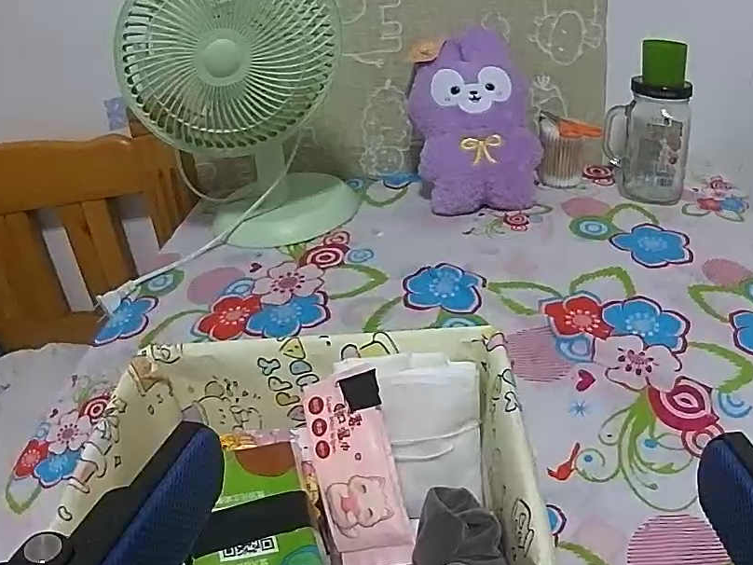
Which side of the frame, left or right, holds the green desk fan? left
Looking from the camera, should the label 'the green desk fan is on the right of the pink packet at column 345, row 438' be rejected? yes
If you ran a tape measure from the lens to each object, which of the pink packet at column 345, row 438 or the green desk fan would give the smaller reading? the pink packet
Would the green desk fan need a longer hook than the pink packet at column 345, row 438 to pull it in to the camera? yes
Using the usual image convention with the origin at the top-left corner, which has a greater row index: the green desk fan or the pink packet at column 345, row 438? the pink packet
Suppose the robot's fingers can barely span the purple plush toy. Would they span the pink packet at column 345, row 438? yes
